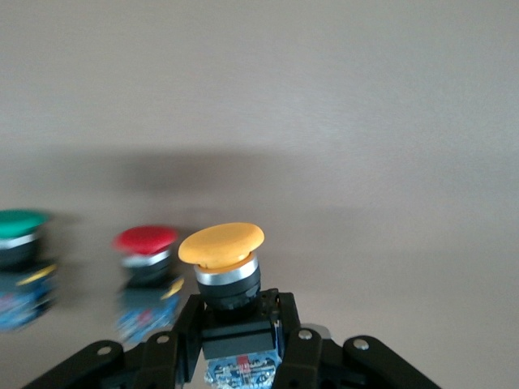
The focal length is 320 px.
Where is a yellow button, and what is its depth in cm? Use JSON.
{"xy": [219, 246], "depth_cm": 14.5}
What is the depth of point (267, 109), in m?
0.229
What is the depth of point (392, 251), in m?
0.251
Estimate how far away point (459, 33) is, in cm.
22.4
